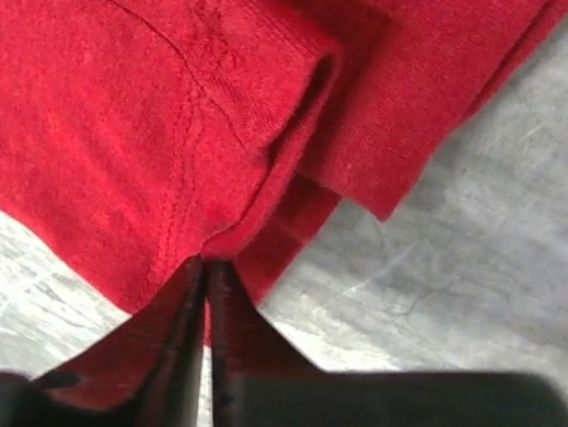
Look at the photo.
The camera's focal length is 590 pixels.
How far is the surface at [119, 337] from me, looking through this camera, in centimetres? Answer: about 9.2 cm
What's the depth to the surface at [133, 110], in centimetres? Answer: about 13.4 cm
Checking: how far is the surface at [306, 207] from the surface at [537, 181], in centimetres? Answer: about 4.6 cm
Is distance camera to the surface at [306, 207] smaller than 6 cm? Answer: no
